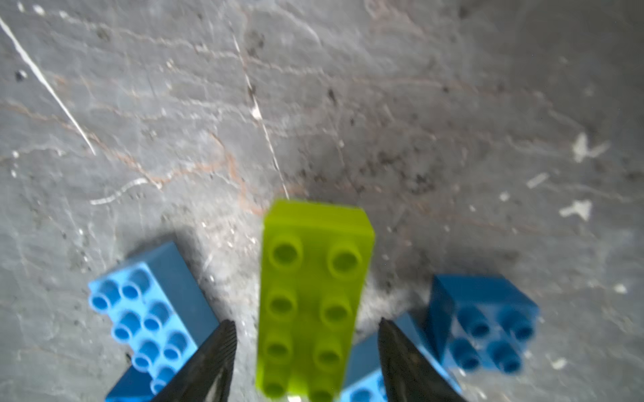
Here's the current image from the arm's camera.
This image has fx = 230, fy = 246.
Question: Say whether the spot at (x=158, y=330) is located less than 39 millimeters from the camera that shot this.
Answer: no

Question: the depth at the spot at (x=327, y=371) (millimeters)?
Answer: 72 millimeters

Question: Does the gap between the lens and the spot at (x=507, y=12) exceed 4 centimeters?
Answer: yes

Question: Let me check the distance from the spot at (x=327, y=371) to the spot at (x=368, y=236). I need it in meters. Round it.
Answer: 0.04 meters

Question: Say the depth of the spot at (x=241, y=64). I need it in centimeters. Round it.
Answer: 9 centimeters

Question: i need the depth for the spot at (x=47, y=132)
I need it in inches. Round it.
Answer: 4 inches

